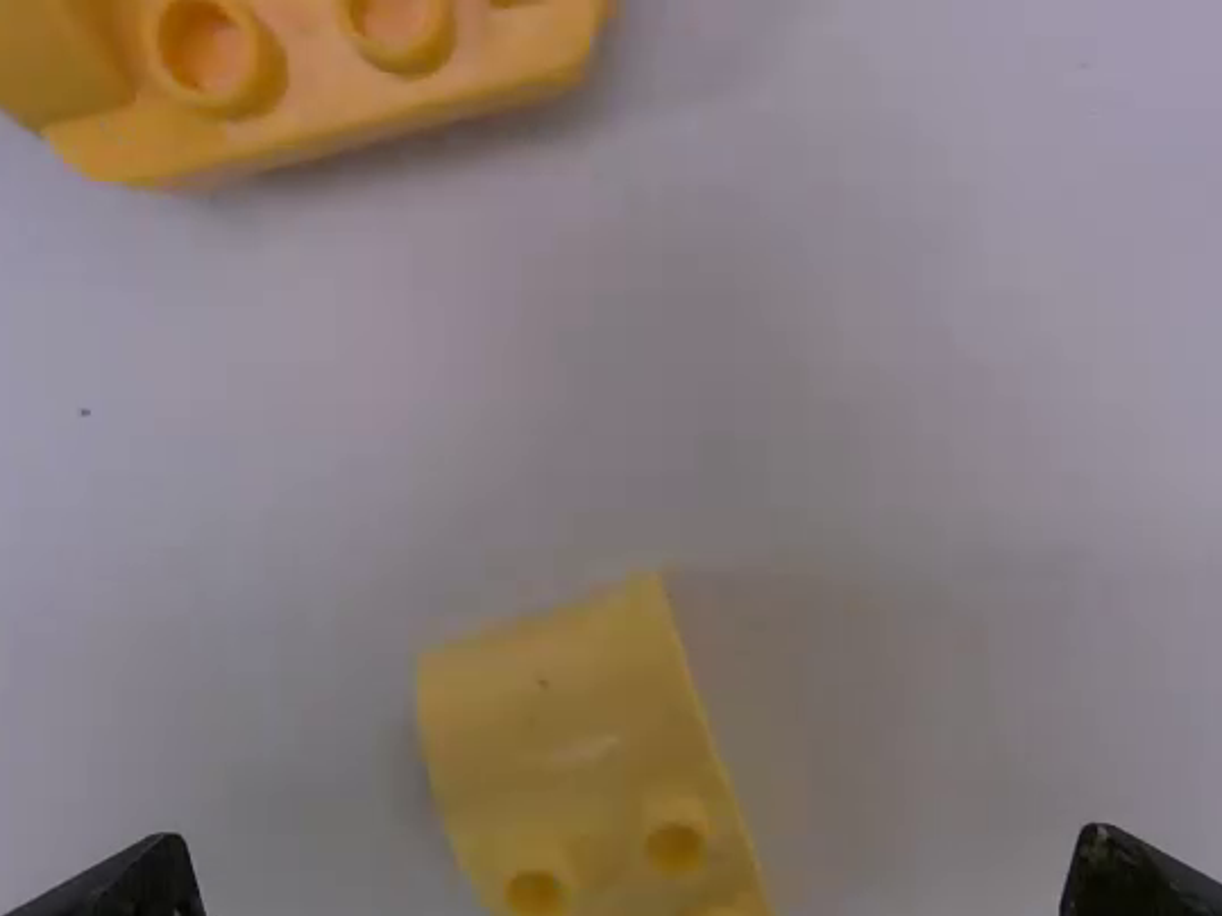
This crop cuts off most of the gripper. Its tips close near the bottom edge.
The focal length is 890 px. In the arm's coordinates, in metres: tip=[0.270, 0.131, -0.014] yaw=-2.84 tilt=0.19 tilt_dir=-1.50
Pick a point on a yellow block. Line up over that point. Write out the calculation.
Yellow block: pixel (604, 817)
Spot straight below the gripper: (634, 869)
Error right in the image ≈ -0.003 m
Error up in the image ≈ 0.006 m
Image right, in the arm's axes = (cos(yaw), sin(yaw)) = (cos(-2.84), sin(-2.84)) = (-0.955, -0.297)
Image up, in the arm's axes = (-sin(yaw), cos(yaw)) = (0.297, -0.955)
Move = error right × image right + error up × image up = -0.003 × (-0.955, -0.297) + 0.006 × (0.297, -0.955) = (0.005, -0.005) m
Goal = tip + move = (0.270, 0.131) + (0.005, -0.005) = (0.275, 0.126) m
Distance to move = √(0.005² + (-0.005)²) = 0.007 m
Lined up already (within 0.02 m)? 0.007 < 0.02, so yes
